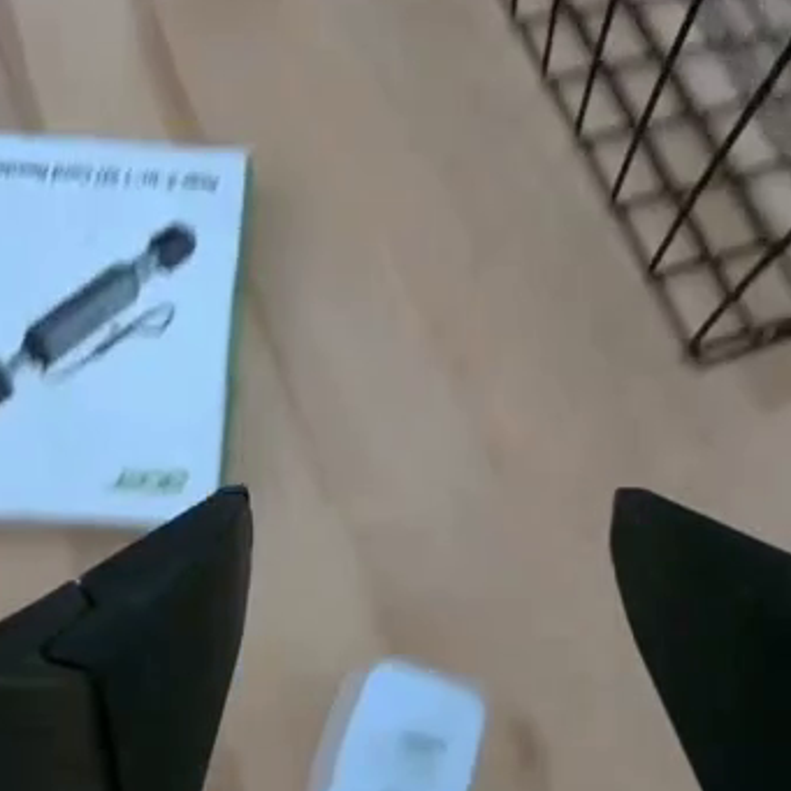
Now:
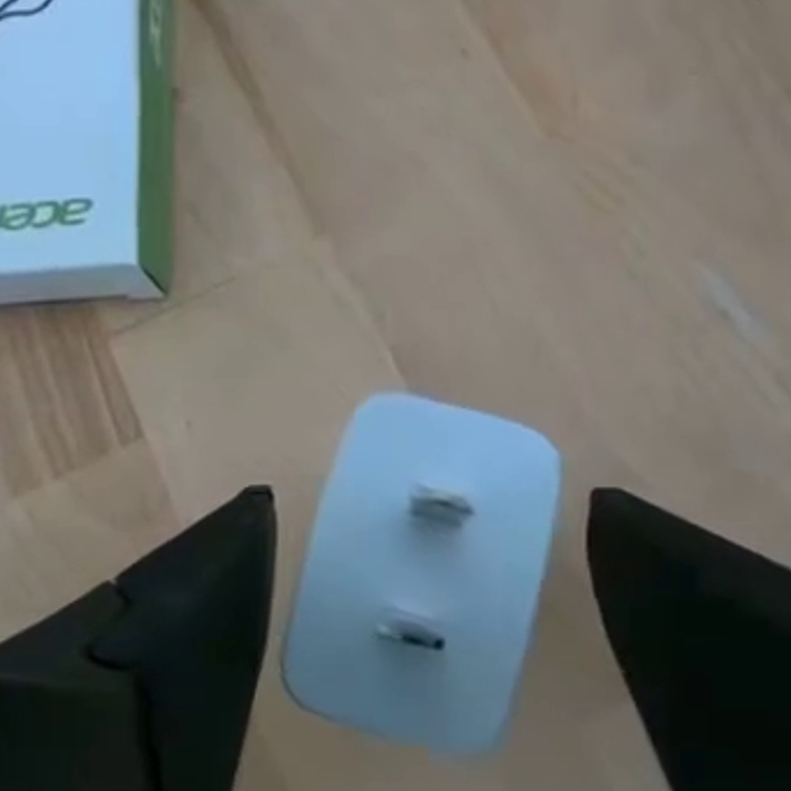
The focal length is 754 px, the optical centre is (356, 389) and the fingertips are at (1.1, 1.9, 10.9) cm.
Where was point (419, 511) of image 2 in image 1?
[404, 749]
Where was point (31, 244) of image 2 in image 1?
[144, 500]
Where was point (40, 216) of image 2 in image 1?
[151, 480]
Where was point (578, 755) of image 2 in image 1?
out of view
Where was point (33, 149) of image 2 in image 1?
[148, 431]
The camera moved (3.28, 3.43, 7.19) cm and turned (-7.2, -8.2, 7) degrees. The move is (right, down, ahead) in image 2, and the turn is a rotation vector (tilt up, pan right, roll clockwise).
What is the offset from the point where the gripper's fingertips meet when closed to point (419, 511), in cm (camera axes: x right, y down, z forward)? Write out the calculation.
Same point in image 1: (404, 749)
Lens distortion: small
Corrected for the turn = (404, 749) rotated by (7.2, 8.2, -7) degrees = (546, 631)
Disparity in x = 546 - 419 = 127 px
Pixels from centre = 546 - 356 = 190 px
Depth = (focal length * move right - pixels from centre * move ahead) / disparity = (754 * 3.28 - 190 * 7.19) / 127 = (2473.12 - 1366.1) / 127 = 1107.02 / 127 = 8.7 cm
Right of the camera = (x - centre x) * depth / focal length = (419 - 356) * 8.7 / 754 = 0.7 cm
Down from the camera = (y - centre y) * depth / focal length = (511 - 389) * 8.7 / 754 = 1.4 cm
Offset = (right, down, depth) - fingertips = (0.7, 1.4, 8.7) - (1.1, 1.9, 10.9) = (-0.4, -0.5, -2.2) cm
Is that point where the fingertips would close? maybe
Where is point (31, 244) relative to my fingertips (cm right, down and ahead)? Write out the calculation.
Same point in image 1: (144, 500)
Lens distortion: small
Corrected for the turn = (144, 500) rotated by (7.2, 8.2, -7) degrees = (267, 420)
Disparity in x = 267 - 31 = 236 px
Pixels from centre = 267 - 356 = -89 px
Depth = (focal length * move right - pixels from centre * move ahead) / disparity = (754 * 3.28 - (-89) * 7.19) / 236 = (2473.12 - (-639.91)) / 236 = 3113.03 / 236 = 13.2 cm
Right of the camera = (x - centre x) * depth / focal length = (31 - 356) * 13.2 / 754 = -5.7 cm
Down from the camera = (y - centre y) * depth / focal length = (244 - 389) * 13.2 / 754 = -2.5 cm
Offset = (right, down, depth) - fingertips = (-5.7, -2.5, 13.2) - (1.1, 1.9, 10.9) = (-6.8, -4.4, 2.3) cm
Is that point where the fingertips would close? no
